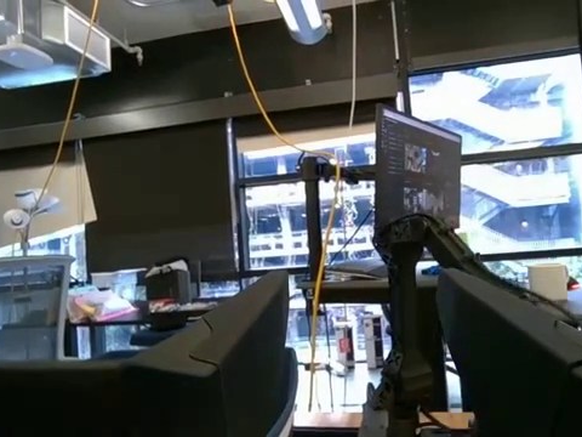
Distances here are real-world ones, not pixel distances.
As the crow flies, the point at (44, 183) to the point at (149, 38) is 147 centimeters.
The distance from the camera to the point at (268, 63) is 310 centimeters.
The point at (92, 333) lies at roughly 244 centimeters from the camera.
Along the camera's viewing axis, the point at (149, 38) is 326 centimeters out.
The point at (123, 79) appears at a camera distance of 329 centimeters.
